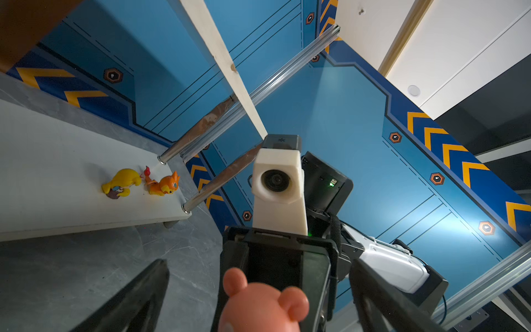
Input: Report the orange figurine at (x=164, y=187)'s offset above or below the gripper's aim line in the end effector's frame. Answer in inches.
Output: down by 5.5in
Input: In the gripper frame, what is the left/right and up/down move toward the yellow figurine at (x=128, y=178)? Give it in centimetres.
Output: left by 21.8cm, down by 7.6cm
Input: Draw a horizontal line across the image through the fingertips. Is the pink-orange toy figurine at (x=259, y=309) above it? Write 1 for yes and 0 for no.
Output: 0
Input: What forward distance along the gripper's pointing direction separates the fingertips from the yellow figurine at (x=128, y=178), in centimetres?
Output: 21.2cm
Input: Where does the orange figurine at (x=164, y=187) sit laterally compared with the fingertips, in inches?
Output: left by 7.9in
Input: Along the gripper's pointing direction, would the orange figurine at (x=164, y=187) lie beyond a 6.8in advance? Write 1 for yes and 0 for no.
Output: 1
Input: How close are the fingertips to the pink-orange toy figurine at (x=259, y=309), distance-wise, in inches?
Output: 0.6in
